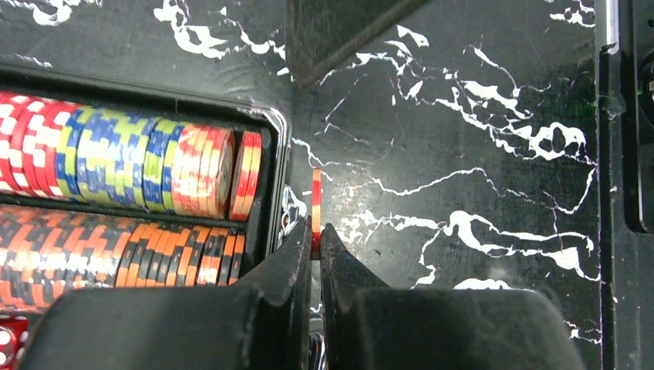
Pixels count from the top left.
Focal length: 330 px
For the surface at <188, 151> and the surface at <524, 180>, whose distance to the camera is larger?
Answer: the surface at <524, 180>
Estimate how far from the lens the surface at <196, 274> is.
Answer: 12.4 cm
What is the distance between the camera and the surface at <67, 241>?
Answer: 11.9 cm
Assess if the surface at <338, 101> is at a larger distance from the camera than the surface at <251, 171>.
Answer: yes
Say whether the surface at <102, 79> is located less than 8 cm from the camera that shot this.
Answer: no
